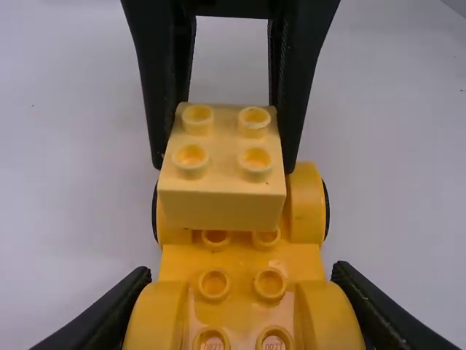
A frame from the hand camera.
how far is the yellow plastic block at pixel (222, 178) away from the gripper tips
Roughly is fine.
About 4 cm

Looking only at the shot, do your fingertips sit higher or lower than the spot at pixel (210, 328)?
Higher

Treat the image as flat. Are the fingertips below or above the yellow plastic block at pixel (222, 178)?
Below

